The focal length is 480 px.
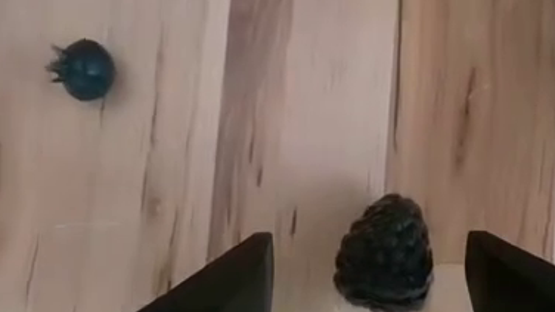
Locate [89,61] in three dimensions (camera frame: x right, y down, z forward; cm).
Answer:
(-4.6, -2.3, 12.6)

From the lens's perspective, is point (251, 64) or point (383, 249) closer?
point (383, 249)

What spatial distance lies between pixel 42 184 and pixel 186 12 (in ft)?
0.19

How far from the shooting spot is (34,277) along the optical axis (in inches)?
5.18

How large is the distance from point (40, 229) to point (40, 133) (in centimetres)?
2.5

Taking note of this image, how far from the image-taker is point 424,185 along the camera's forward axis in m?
0.12

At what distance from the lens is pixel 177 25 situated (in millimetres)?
133

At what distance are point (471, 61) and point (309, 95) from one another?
0.04m

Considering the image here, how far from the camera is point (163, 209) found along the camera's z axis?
0.13 metres

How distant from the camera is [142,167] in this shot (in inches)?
5.13

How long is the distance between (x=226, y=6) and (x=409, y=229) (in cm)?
7.5

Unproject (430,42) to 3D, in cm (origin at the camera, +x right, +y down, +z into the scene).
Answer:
(4.0, -3.0, 12.3)

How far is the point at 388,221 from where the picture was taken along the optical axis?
10.5 cm

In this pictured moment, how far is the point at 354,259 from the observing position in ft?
0.34

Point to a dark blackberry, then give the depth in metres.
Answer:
[384, 253], 0.102 metres

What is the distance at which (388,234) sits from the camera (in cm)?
10.4
